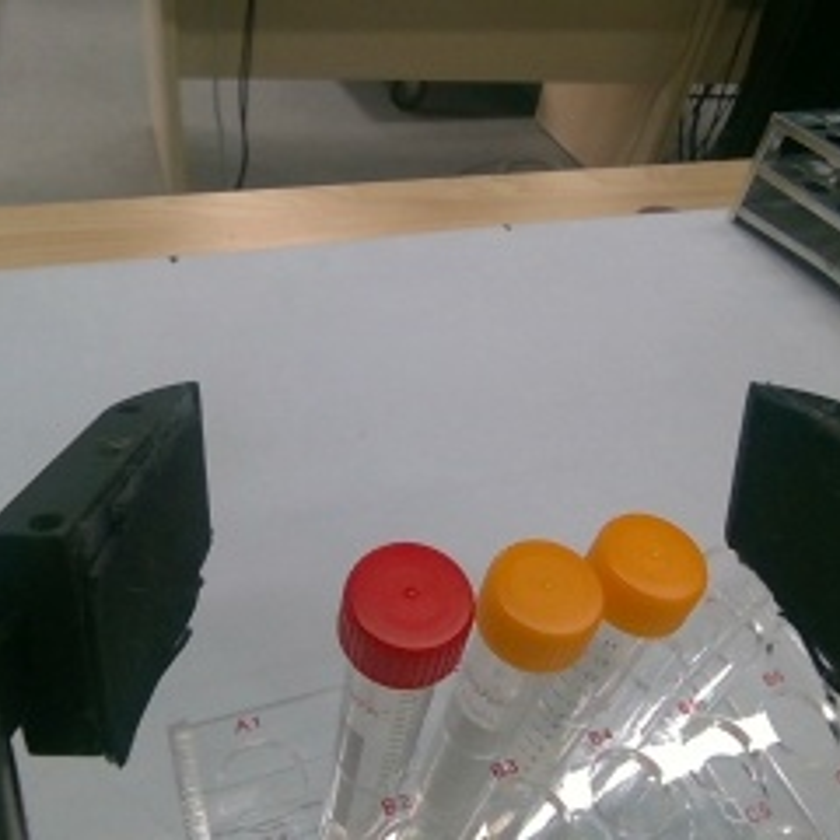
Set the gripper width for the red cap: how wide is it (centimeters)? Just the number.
2.0
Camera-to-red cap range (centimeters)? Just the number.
11.9
